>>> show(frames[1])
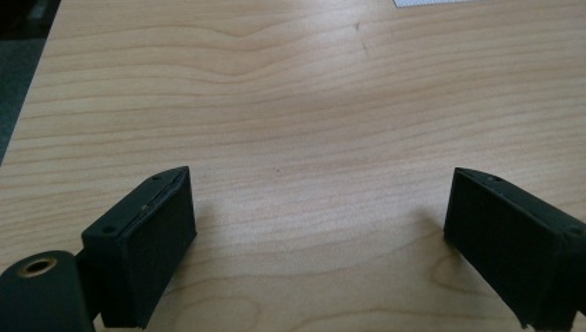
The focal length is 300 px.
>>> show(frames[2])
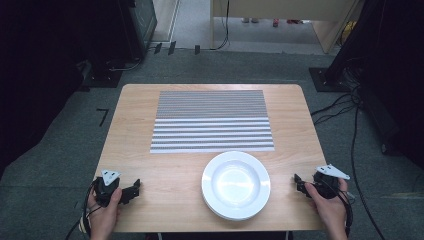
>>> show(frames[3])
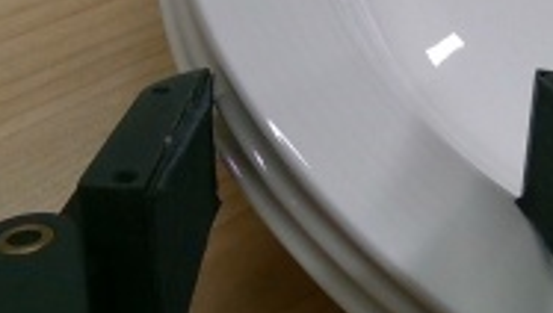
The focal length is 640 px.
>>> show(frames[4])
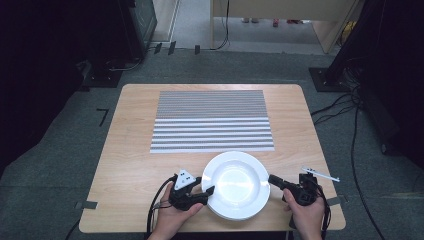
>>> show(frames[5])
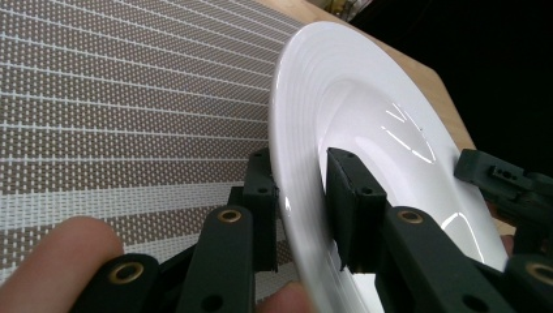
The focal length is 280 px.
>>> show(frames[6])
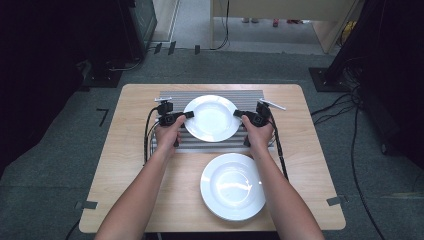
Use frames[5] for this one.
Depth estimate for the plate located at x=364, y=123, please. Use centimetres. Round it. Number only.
20
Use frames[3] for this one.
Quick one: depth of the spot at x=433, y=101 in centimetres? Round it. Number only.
14
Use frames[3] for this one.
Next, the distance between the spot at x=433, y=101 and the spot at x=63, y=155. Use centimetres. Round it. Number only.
8
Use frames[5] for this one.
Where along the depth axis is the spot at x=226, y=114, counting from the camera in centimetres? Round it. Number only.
16
